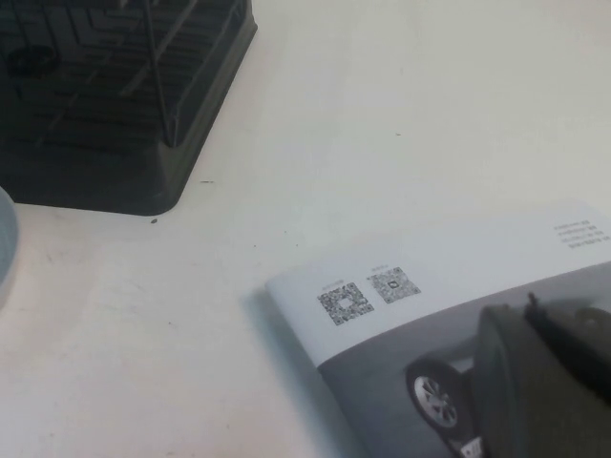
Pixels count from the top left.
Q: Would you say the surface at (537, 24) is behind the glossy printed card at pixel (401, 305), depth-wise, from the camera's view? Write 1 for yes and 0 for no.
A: 1
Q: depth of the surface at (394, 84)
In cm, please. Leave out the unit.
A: 47.1
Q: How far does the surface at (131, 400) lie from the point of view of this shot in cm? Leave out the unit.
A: 24.7
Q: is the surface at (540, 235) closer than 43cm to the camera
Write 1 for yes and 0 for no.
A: 1
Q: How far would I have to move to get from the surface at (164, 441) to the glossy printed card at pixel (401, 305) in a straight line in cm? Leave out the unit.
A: 12.4
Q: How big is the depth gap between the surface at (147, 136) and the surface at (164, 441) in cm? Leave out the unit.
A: 9.5
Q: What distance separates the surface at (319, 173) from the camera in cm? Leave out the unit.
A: 37.5
